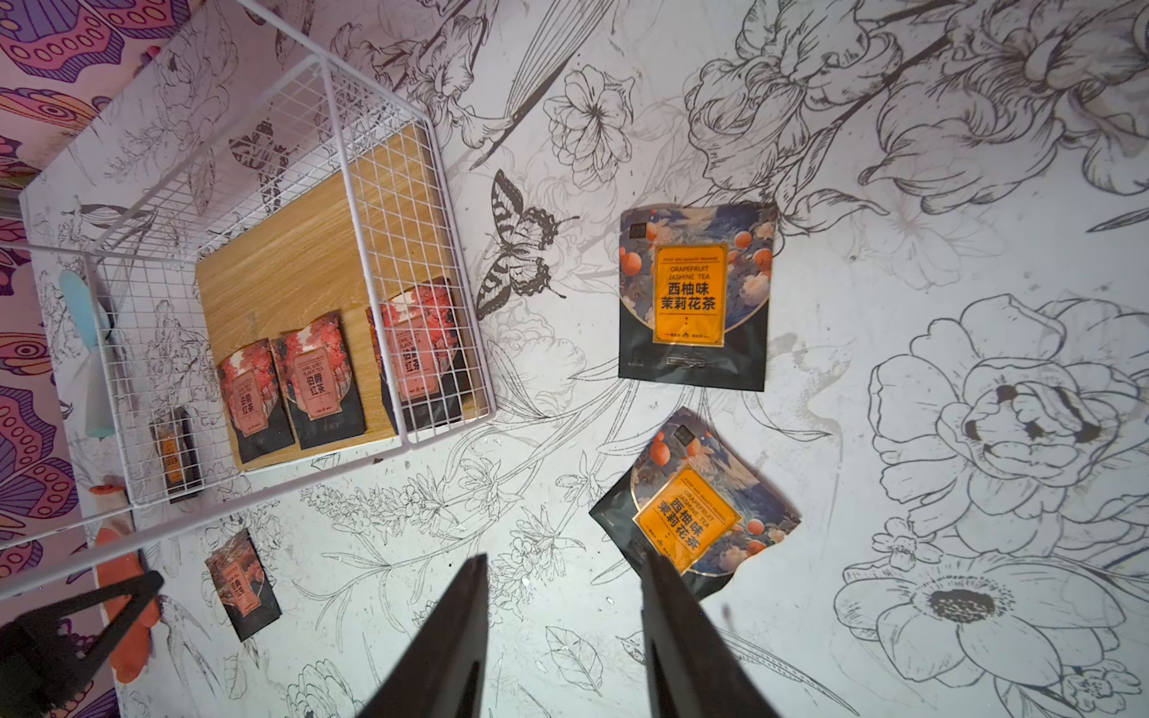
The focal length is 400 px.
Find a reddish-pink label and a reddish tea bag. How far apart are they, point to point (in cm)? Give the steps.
Reddish-pink label: pixel (317, 392), depth ≈ 32.1 cm
Reddish tea bag: pixel (249, 382), depth ≈ 35.3 cm
Gap across the image ≈ 8.0 cm
Depth gap = 35.3 - 32.1 = 3.2 cm
Distance = √(gap across the image² + depth gap²) = √(8.0² + 3.2²) = 8.6 cm
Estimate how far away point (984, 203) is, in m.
0.17
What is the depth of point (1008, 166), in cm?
16.6
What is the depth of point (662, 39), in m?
0.22
